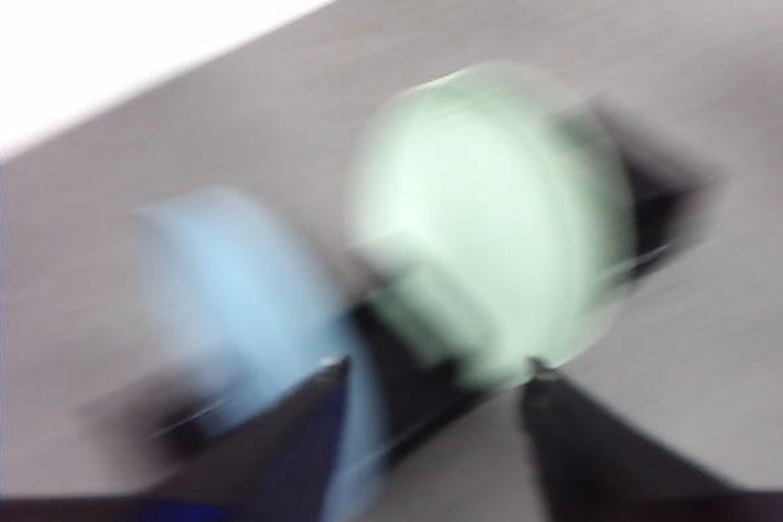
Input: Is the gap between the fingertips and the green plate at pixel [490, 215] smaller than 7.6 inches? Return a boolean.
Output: False
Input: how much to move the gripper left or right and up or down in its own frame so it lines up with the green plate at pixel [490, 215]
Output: Right: 1.4 inches, down: 1.7 inches
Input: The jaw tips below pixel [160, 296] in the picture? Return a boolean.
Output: True
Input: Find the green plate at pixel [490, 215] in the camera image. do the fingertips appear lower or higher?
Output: Lower
